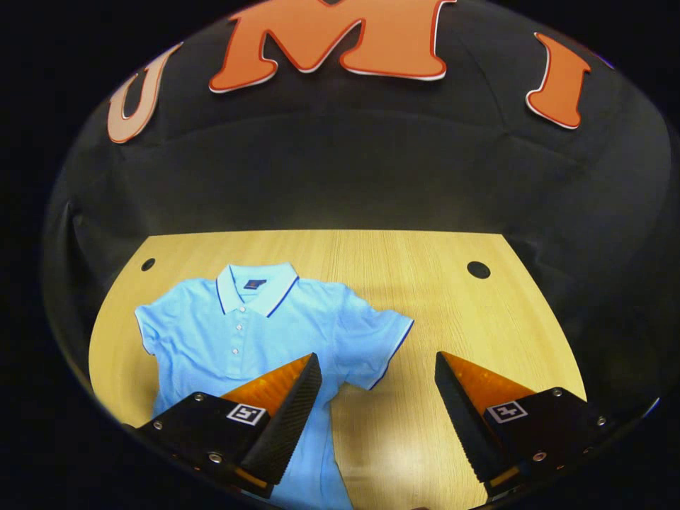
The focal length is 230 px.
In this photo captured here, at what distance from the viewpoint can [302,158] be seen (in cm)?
36.3

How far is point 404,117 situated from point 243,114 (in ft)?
0.857

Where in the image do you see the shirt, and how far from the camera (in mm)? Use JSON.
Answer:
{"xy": [245, 333], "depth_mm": 314}

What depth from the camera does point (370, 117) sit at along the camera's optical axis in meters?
0.288

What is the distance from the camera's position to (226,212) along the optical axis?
48.3 cm

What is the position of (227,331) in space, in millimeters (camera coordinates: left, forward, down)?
(187, 318, 135)

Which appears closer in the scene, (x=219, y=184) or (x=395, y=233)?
(x=219, y=184)

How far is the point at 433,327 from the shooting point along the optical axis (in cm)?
30.6

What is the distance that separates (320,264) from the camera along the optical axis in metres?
0.438

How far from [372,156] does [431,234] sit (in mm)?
255

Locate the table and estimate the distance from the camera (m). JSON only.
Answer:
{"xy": [457, 319], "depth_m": 0.312}

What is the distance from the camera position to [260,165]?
0.377m

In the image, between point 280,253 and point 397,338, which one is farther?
point 280,253

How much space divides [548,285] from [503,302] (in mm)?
293

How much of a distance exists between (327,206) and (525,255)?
0.533 metres

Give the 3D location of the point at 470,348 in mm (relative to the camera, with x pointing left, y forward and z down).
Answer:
(-187, 266, 158)

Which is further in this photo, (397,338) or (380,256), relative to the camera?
(380,256)

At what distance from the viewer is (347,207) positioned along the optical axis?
0.462 metres

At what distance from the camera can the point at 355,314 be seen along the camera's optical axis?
335 millimetres
